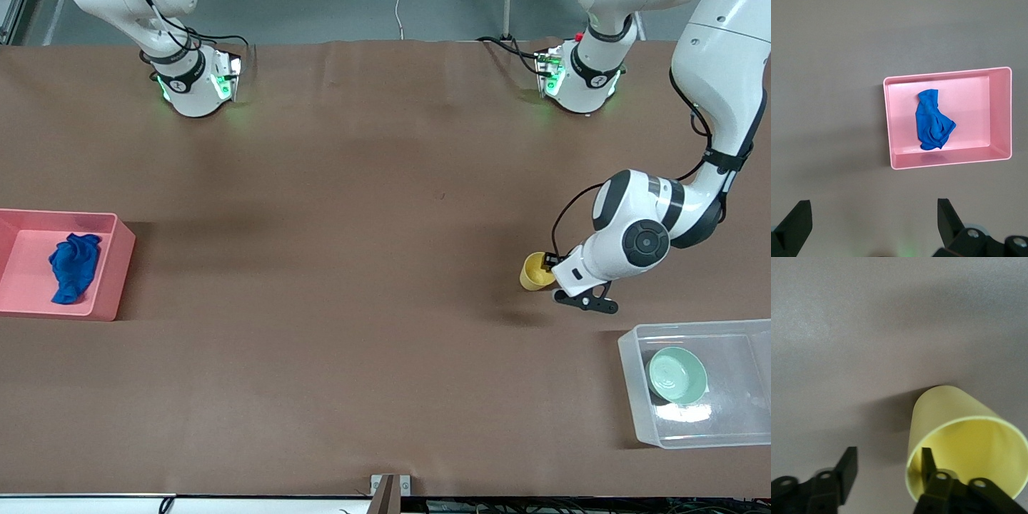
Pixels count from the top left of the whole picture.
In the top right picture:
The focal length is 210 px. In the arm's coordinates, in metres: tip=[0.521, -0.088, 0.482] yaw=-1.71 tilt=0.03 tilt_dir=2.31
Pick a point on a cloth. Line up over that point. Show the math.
Cloth: at (932, 121)
Spot straight below the gripper: (886, 123)
Offset right in the image ≈ 0.125 m
Offset up in the image ≈ 0.013 m
Image right, in the arm's axes = (cos(yaw), sin(yaw)) = (cos(-1.71), sin(-1.71)) = (-0.139, -0.990)
Image up, in the arm's axes = (-sin(yaw), cos(yaw)) = (0.990, -0.139)
Move = offset right * image right + offset up * image up = 0.125 * (-0.139, -0.990) + 0.013 * (0.990, -0.139) = (-0.005, -0.126) m
Goal = tip + move = (0.521, -0.088) + (-0.005, -0.126) = (0.516, -0.214) m
Distance to move = sqrt((-0.005)^2 + (-0.126)^2) = 0.126 m
Lined up before moving (within 0.02 m)? 0.126 >= 0.02, so no
